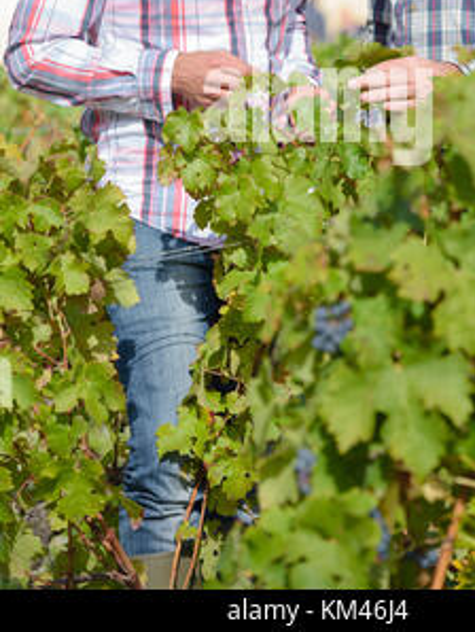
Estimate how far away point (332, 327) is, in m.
6.099
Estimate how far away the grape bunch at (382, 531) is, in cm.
611.2
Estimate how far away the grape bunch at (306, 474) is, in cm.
611.3
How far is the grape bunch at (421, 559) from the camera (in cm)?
626.0
